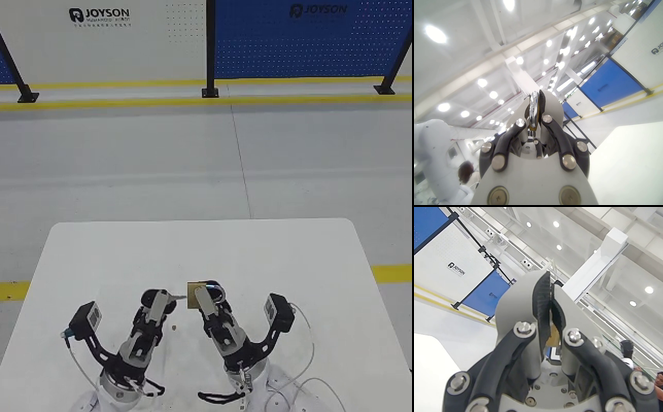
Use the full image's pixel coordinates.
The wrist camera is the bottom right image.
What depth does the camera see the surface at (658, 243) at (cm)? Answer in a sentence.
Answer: Looking through the camera, the surface at (658, 243) is about 469 cm away.
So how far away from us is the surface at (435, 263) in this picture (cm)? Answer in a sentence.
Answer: The distance between the lens and the surface at (435, 263) is 249 cm.
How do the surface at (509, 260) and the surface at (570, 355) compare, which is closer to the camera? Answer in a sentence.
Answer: Between the surface at (509, 260) and the surface at (570, 355), the one closer to the camera is the surface at (570, 355).
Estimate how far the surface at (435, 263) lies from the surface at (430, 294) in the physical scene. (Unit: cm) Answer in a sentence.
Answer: The distance from the surface at (430, 294) to the surface at (435, 263) is 49 cm.
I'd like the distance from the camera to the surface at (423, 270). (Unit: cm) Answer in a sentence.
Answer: The distance from the camera to the surface at (423, 270) is 244 cm.
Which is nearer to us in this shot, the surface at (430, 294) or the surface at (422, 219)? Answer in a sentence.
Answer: In this photo, of the surface at (430, 294) and the surface at (422, 219), the one closer to the camera is the surface at (422, 219).
